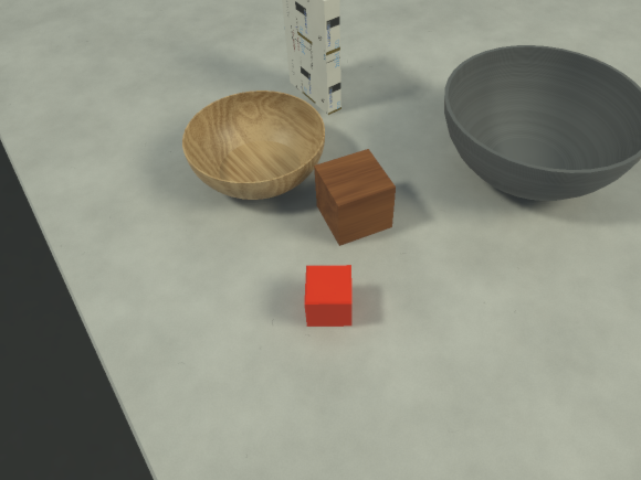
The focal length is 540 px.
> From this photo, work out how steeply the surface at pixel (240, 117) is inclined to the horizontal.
about 61°
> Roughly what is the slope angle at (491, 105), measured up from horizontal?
about 51°
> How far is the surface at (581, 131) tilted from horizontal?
about 46°
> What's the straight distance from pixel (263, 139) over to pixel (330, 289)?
about 19.4 cm
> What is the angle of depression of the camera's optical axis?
about 51°
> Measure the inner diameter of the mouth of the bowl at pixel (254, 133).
about 11.3 cm
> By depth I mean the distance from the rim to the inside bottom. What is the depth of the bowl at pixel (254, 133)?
about 3.9 cm
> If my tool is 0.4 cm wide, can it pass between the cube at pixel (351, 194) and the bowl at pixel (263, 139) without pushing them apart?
yep
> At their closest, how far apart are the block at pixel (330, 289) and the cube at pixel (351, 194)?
about 4.0 cm
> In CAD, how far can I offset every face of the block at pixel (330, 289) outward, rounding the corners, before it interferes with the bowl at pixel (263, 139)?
about 7.5 cm
